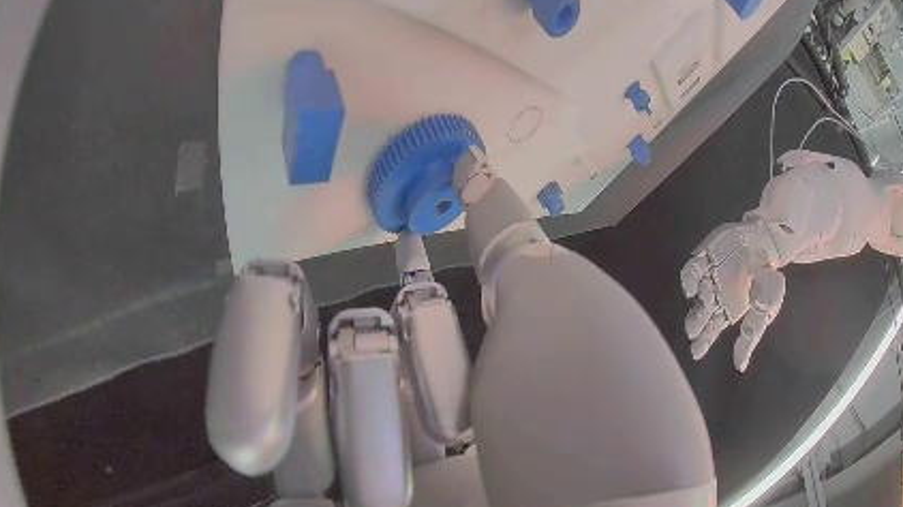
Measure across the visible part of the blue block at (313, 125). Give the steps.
Actual size ≈ 3.1 cm
Edge pixels: (313, 52), (313, 182)
Apparent size = 182 − 52 = 130 px
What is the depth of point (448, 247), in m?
0.251
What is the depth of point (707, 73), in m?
0.222
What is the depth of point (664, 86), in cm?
19.8
